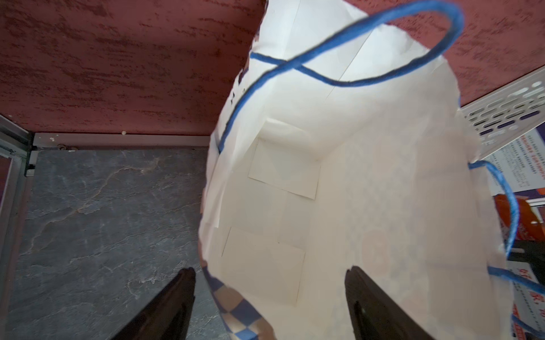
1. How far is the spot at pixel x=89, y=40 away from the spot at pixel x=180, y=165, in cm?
19.7 centimetres
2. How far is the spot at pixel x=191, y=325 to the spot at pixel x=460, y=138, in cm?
39.8 centimetres
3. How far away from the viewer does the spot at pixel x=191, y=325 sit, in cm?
28.8 centimetres
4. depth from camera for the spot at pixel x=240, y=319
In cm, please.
8.8 centimetres
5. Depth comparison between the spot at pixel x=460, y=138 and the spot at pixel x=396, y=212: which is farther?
The spot at pixel x=396, y=212
